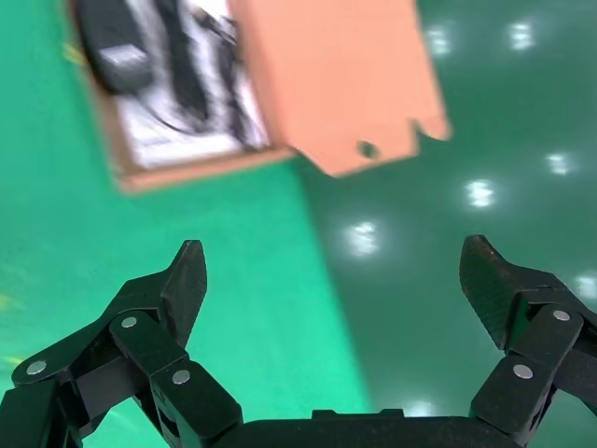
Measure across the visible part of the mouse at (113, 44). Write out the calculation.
Real size ≈ 5.7 cm
Endpoints: (85, 56), (141, 34)
Size in the image = sqrt((141 - 85)^2 + (56 - 34)^2) = 60 px
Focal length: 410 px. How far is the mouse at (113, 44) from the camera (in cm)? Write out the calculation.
Depth = focal length * real size / size in the image = 410 * 5.7 / 60 = 39.0 cm
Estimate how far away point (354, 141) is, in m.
0.47
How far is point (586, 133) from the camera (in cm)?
79.8
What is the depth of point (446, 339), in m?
0.60
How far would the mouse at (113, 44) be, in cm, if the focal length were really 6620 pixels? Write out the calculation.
Depth = focal length * real size / size in the image = 6620 * 5.7 / 60 = 628.9 cm
